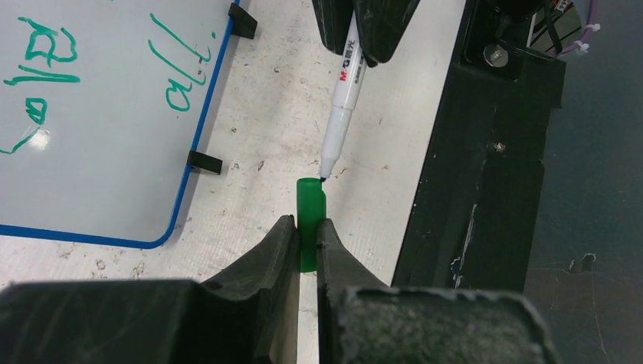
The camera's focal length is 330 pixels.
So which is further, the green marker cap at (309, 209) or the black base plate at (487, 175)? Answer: the black base plate
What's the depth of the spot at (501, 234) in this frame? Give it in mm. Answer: 342 mm
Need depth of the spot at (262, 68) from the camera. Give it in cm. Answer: 34.4 cm
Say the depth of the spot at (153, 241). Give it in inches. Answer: 10.7 in
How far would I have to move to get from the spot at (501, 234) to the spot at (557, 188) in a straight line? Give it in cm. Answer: 8.8 cm
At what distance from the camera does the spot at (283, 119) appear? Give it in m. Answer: 0.337 m
